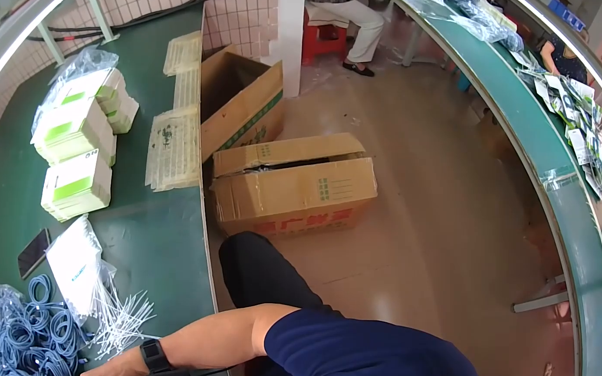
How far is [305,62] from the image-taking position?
1884mm

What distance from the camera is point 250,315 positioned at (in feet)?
1.19

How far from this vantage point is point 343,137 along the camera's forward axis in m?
1.11

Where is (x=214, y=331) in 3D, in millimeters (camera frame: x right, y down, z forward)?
(-127, 212, 338)

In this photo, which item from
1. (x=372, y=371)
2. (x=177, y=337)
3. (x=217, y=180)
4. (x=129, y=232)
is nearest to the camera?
(x=372, y=371)

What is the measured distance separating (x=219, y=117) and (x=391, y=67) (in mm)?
1617

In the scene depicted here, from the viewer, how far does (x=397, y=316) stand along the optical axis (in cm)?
111.3

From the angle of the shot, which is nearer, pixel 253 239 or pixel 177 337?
pixel 177 337

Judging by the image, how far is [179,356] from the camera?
0.30m

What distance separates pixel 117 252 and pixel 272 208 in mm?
579

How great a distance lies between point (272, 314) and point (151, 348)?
0.641ft

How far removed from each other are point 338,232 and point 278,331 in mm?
1012

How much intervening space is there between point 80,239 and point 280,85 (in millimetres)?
1090

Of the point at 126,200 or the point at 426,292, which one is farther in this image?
the point at 426,292

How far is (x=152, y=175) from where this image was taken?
530 millimetres

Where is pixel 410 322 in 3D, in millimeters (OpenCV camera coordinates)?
(541, 648, 1098)

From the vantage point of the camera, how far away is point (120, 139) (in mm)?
574

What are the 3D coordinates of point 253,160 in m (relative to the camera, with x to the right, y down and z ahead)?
(-0.183, -0.105, 1.009)

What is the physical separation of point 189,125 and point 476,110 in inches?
89.17

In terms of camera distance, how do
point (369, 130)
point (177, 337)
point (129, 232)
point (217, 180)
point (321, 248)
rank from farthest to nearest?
point (369, 130), point (321, 248), point (217, 180), point (129, 232), point (177, 337)

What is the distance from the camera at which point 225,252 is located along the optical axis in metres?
0.67

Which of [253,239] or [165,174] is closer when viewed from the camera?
[165,174]

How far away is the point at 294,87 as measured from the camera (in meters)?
1.61
